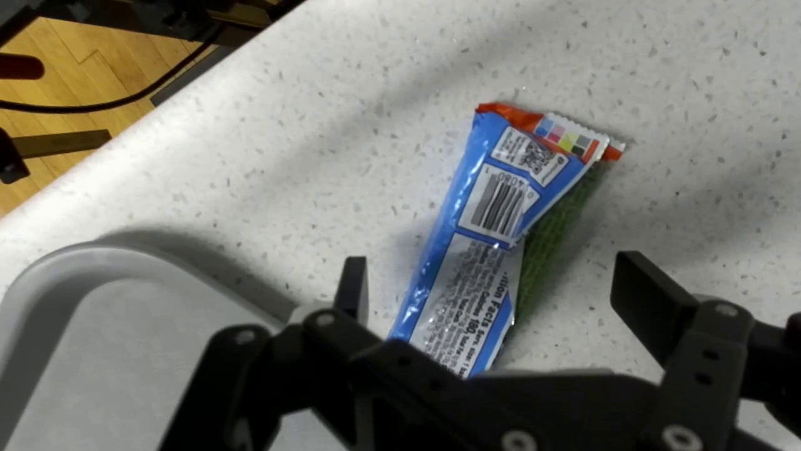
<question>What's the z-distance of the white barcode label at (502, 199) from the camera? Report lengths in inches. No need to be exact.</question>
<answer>6</answer>
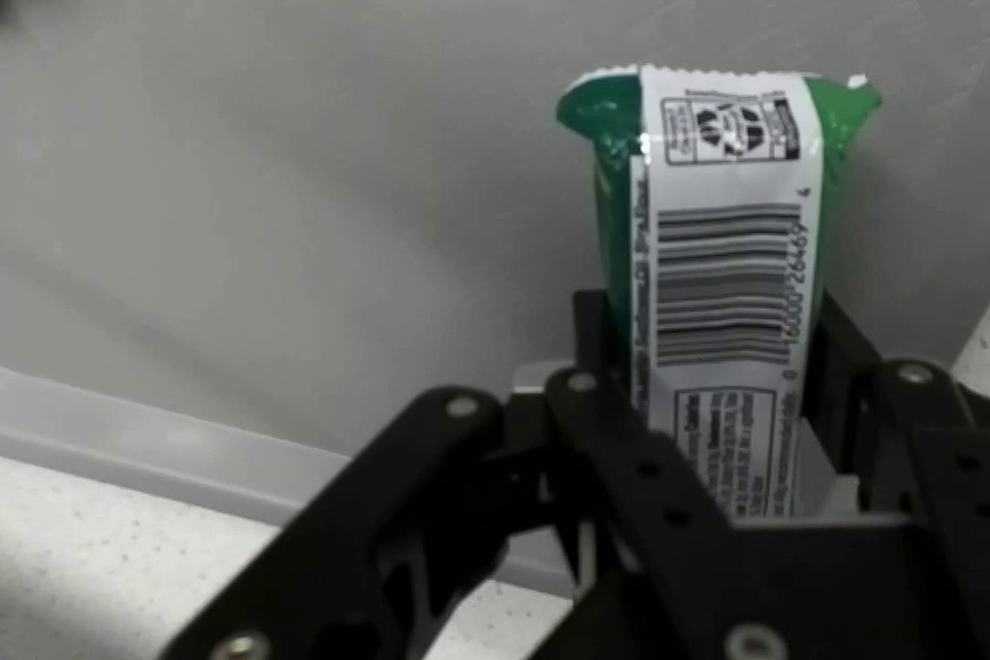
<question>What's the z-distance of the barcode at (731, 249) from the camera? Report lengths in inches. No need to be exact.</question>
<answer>5</answer>
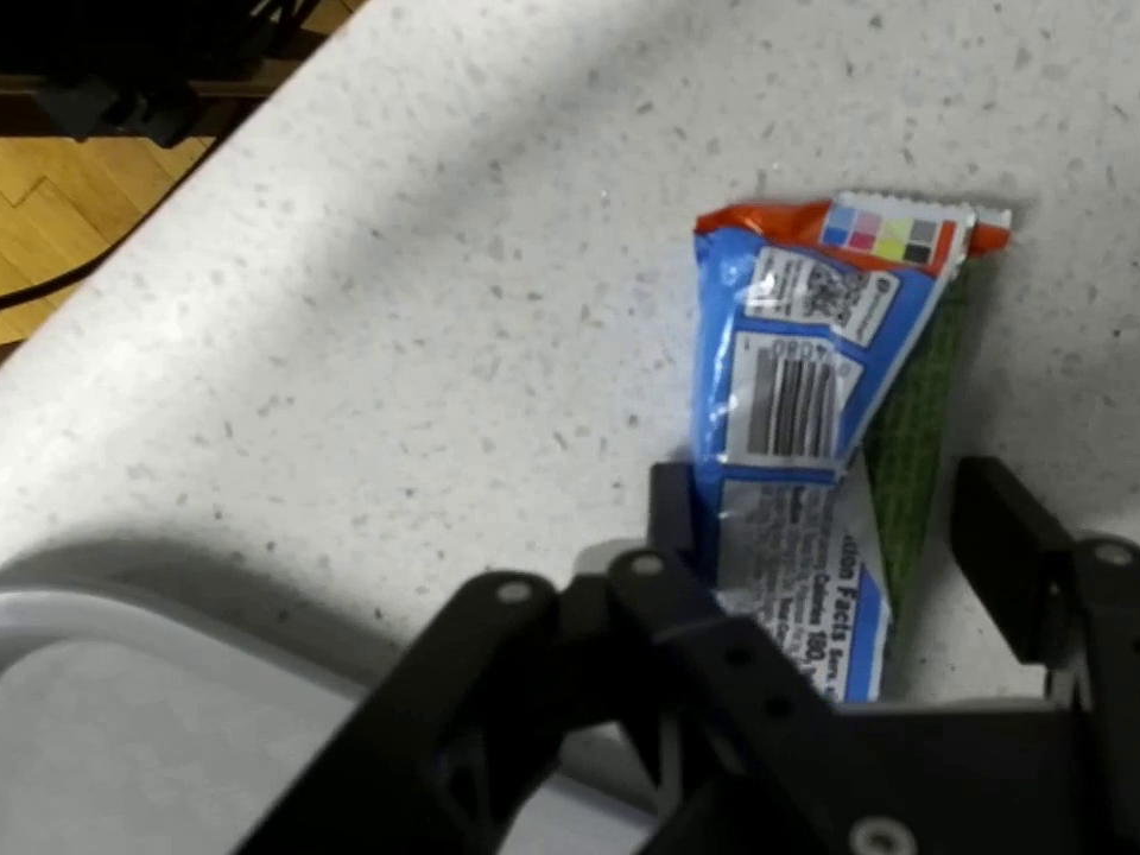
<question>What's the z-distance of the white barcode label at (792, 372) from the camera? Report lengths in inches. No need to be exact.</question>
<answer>6</answer>
